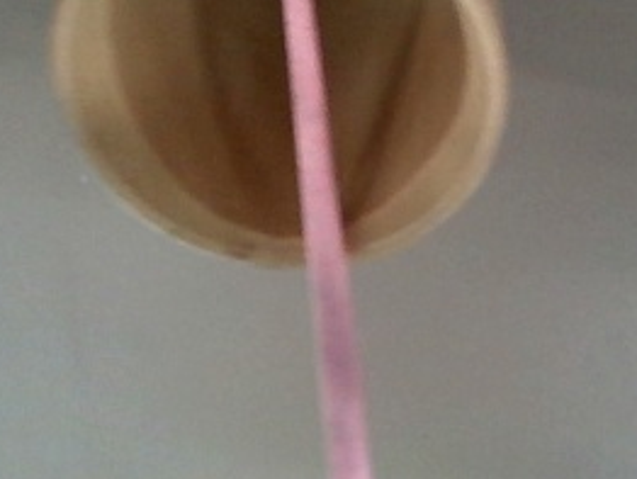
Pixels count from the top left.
1. Using depth, how far is the pale-pink chopstick at (327, 266) from point (502, 329) (inches)?
8.7 inches.
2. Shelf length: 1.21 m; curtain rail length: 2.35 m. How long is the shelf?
The shelf is 1.21 m long.
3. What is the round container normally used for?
Holding things
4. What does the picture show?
A blurry close-up of a thin pink stick in front of the open end of a round tan container, against a plain grey surface.
5. what depth is point (244, 421) at
Report lengths in inches.
17.2 inches.
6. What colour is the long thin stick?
Pink
7. Please estimate how far point (380, 455) lies from point (611, 361). Report lengths in inches.
4.8 inches.
